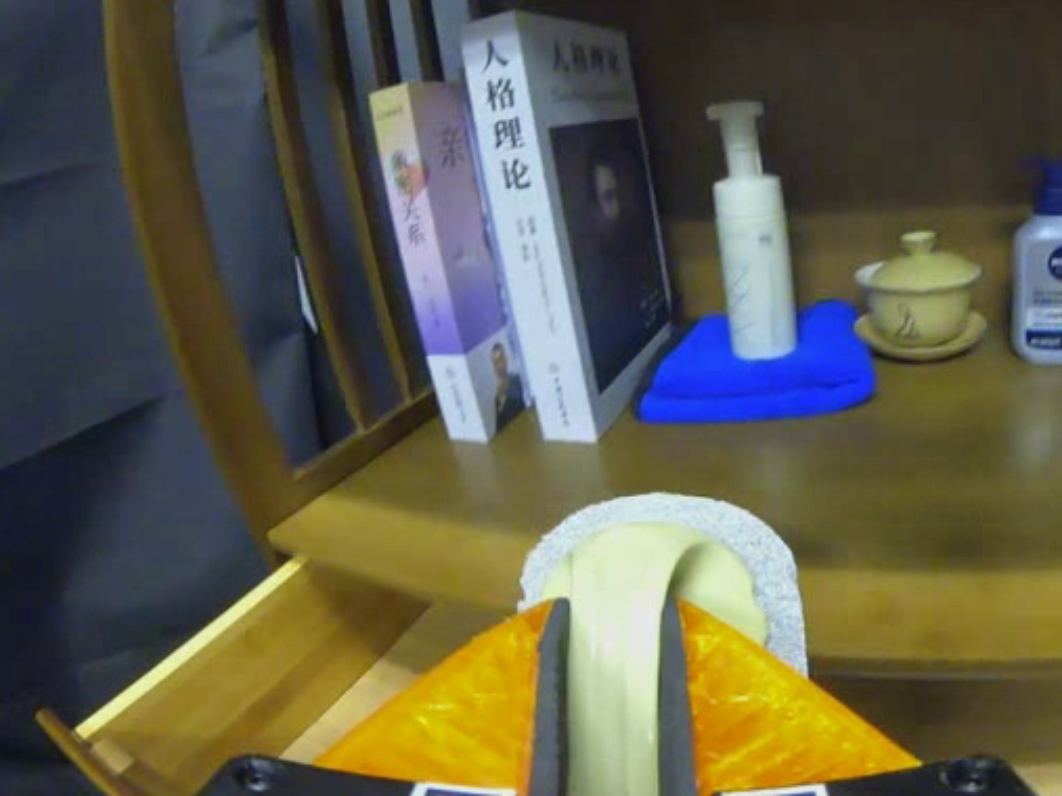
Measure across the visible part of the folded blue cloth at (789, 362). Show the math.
Real span ≈ 12.9 cm
Edge pixels: (650, 381), (868, 352)
Span in the image = √((868 - 650)² + (381 - 352)²) = 220 px
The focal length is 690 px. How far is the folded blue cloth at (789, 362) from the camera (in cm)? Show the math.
Distance from the camera = focal length × real span / span in the image = 690 × 12.9 / 220 = 40.5 cm
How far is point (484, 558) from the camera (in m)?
0.287
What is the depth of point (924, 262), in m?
0.401
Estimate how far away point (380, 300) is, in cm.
41.8
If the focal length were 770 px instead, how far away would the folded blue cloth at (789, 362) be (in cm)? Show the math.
Distance from the camera = focal length × real span / span in the image = 770 × 12.9 / 220 = 45.1 cm
